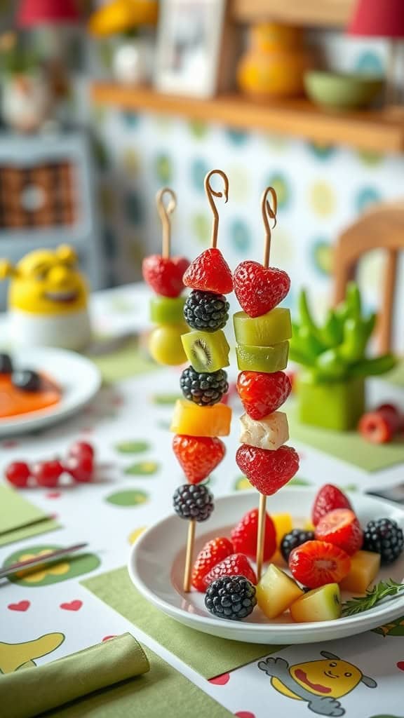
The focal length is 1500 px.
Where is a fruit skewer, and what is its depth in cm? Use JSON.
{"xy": [202, 379], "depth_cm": 81.2}
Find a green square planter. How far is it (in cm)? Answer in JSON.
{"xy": [330, 402], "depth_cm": 107.1}
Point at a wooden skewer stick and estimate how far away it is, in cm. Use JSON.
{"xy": [212, 244], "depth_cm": 79.2}
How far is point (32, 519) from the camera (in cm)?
93.7
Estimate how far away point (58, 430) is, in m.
1.091
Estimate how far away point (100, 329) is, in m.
1.321
